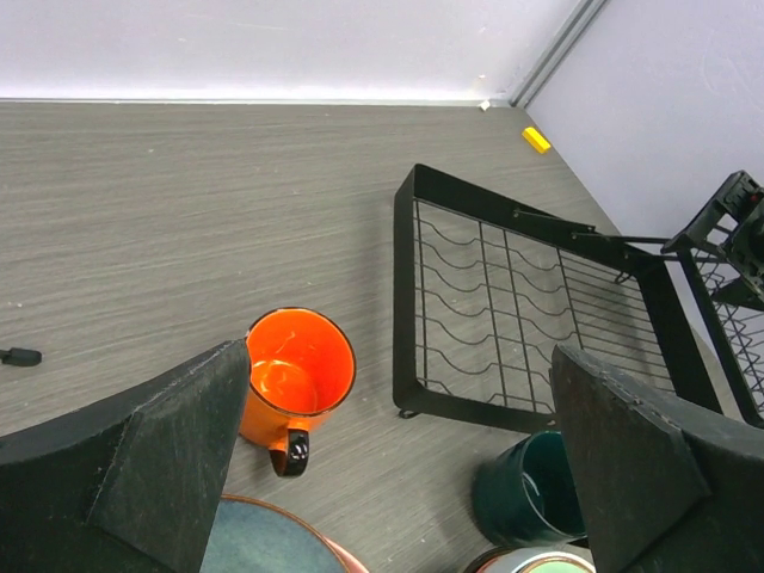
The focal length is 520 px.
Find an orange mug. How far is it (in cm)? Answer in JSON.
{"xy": [300, 345], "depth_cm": 42.9}
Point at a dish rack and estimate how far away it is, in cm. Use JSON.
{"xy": [517, 283], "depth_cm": 66.9}
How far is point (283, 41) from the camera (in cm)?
61.8
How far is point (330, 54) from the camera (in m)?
0.670
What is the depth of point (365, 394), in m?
0.487
